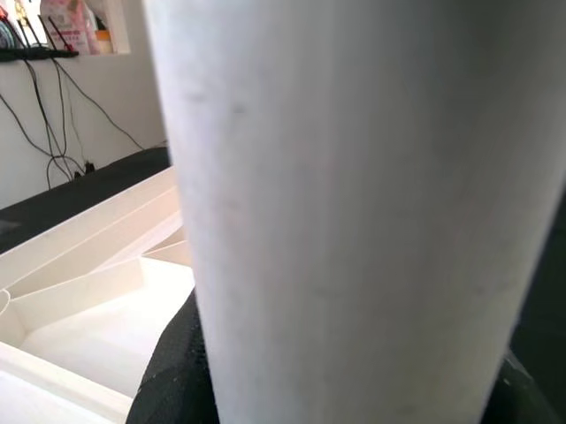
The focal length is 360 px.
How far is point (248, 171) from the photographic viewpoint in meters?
0.049

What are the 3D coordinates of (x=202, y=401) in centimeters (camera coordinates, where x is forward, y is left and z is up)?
(6.2, 1.4, -3.4)

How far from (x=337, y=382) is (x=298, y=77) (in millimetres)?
49

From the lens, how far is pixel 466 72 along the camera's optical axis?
1.66 inches

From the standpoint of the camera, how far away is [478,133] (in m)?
0.045

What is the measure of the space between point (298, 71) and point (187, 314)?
0.051 m

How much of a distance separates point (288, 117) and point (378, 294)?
0.096ft

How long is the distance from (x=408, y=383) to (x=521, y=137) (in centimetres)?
4.4

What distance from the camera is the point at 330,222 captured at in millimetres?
49

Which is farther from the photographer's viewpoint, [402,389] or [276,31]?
[402,389]

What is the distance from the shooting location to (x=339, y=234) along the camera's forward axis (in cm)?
5.0

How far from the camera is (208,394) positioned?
0.064 m

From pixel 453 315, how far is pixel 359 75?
0.133ft

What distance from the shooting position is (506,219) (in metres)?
0.052

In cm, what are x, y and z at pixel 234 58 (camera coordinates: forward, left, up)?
(4.4, 0.6, 1.8)

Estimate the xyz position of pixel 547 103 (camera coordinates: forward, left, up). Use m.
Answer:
(0.046, -0.035, 0.014)

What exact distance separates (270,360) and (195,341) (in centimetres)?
1.5

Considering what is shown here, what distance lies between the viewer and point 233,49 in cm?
4.3

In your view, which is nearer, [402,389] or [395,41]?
[395,41]

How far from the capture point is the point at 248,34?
0.138ft
